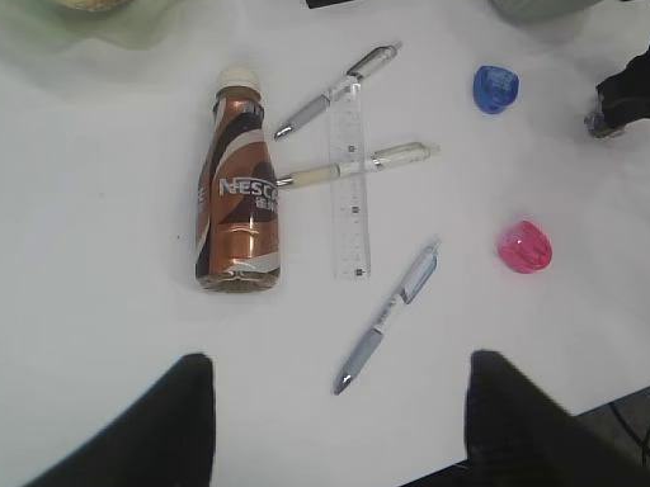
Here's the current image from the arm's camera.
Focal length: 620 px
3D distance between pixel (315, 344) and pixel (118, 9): 11.8 inches
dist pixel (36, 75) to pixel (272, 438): 12.4 inches
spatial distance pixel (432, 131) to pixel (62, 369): 13.3 inches
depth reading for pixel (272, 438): 17.1 inches
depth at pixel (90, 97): 18.5 inches
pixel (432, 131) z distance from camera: 20.9 inches
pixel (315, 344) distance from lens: 18.1 inches
